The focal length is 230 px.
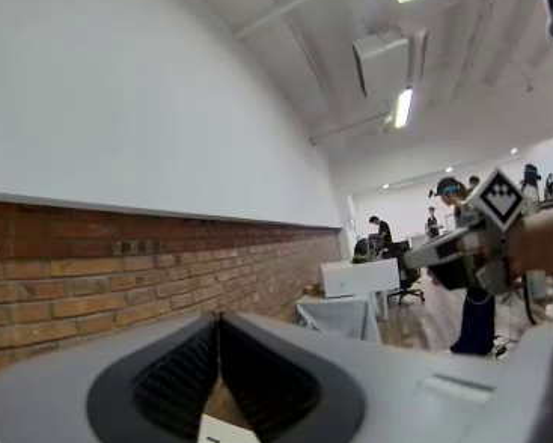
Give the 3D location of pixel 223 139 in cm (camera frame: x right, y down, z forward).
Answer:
(-25.7, -42.2, 108.8)

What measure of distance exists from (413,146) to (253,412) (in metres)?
5.314

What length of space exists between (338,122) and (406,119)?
1.125m

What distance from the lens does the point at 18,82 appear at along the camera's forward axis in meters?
0.245

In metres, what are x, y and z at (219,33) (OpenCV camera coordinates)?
(-0.347, -1.404, 1.338)

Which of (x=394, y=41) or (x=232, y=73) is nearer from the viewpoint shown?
(x=232, y=73)

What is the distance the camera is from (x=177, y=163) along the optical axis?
0.745m

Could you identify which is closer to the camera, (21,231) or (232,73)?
(21,231)

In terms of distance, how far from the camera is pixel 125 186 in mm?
533

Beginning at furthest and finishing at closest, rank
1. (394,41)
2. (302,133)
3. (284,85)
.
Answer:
(302,133), (284,85), (394,41)

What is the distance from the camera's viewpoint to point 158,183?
25.69 inches

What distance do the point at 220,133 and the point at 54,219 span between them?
852 mm

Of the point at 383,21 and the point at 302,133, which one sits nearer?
the point at 383,21

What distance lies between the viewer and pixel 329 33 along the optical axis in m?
1.975

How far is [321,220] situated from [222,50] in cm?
226.5

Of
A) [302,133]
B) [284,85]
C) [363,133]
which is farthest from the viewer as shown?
[363,133]

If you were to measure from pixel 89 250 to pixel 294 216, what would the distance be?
159.7 centimetres

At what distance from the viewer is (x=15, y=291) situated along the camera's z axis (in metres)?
0.313

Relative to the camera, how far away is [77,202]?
405 millimetres

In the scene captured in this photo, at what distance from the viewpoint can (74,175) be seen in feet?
1.288

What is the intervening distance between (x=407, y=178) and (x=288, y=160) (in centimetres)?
346.2

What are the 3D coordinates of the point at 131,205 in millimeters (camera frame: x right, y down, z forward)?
(-401, -40, 546)

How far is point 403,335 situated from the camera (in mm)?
2488
